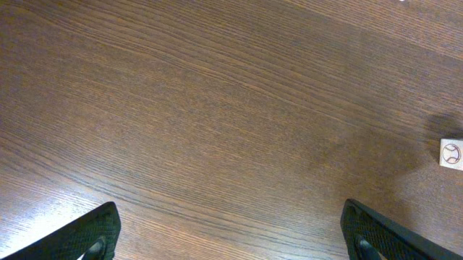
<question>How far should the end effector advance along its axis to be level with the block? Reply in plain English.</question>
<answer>Approx. 138 millimetres.</answer>
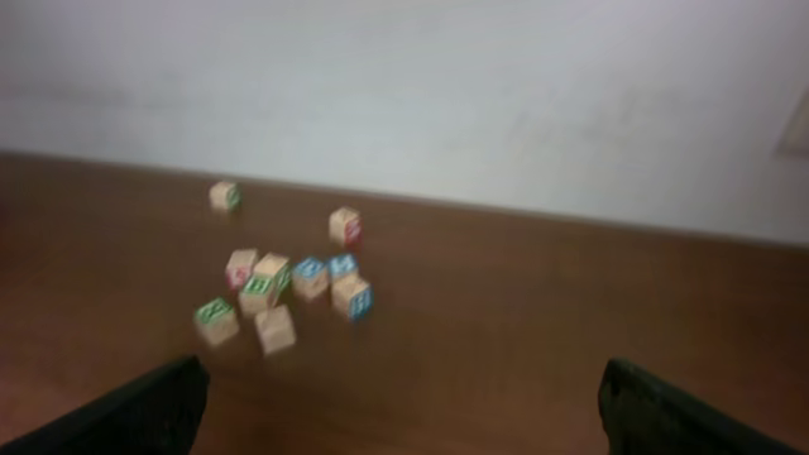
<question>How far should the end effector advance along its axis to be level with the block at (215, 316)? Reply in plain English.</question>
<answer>Approx. 262 millimetres.</answer>
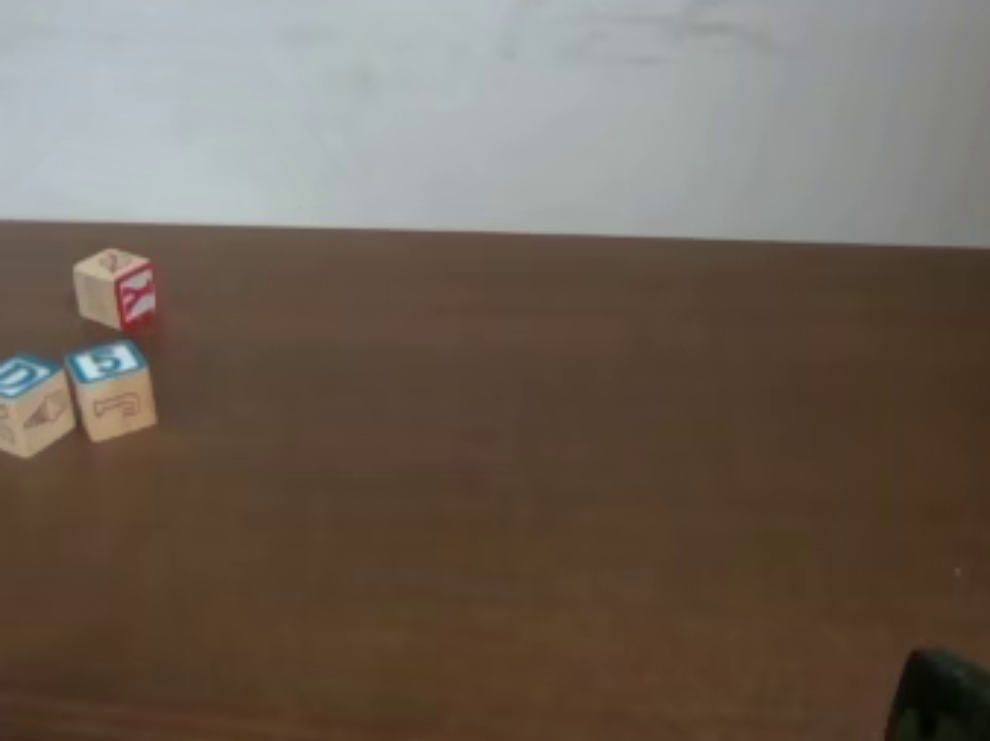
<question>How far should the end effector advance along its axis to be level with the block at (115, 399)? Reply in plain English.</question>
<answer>Approx. 298 millimetres.</answer>
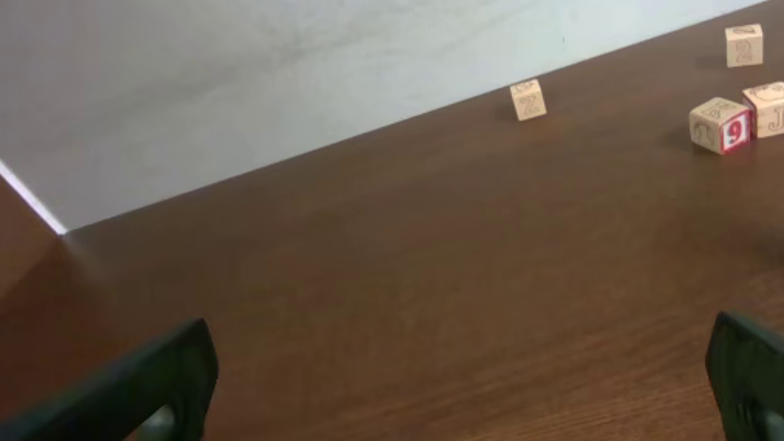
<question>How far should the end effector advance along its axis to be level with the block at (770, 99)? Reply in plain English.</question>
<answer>Approx. 281 millimetres.</answer>
